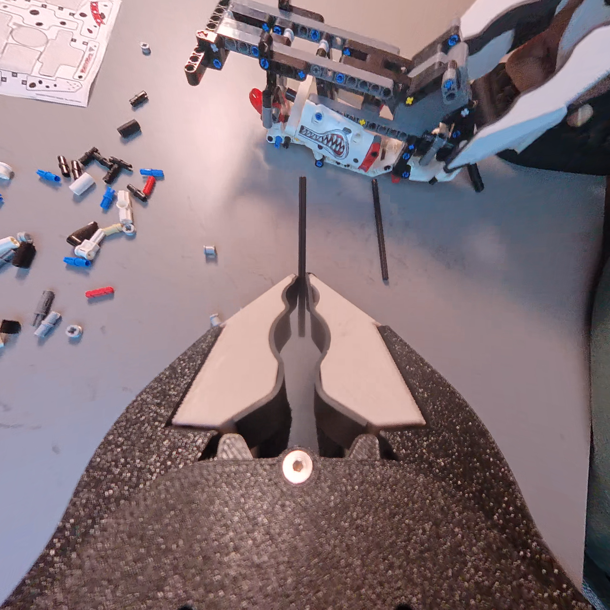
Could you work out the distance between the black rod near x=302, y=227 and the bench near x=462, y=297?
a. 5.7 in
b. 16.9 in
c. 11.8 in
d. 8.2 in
a.
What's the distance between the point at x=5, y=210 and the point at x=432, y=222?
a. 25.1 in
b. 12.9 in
b.
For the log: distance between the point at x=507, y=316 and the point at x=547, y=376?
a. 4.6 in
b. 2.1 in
b.
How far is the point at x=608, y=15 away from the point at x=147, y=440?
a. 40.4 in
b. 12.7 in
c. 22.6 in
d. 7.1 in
b.
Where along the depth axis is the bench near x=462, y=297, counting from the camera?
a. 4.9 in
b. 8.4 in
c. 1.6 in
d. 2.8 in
b.
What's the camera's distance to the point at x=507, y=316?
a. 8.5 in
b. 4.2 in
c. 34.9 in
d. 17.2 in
a.
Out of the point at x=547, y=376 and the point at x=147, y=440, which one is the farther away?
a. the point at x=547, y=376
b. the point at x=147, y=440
a.
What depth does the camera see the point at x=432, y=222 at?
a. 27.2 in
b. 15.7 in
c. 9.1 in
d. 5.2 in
c.
